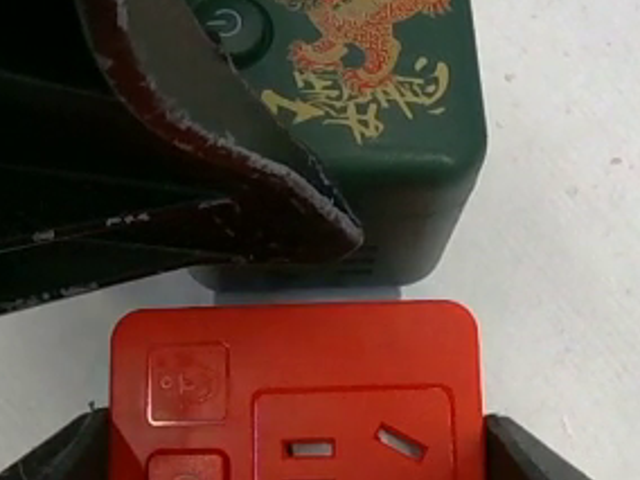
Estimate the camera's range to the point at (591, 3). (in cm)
Approximately 30.4 centimeters.

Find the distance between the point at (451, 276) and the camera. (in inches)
It's about 10.9 inches away.

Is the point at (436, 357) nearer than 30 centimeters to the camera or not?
Yes.

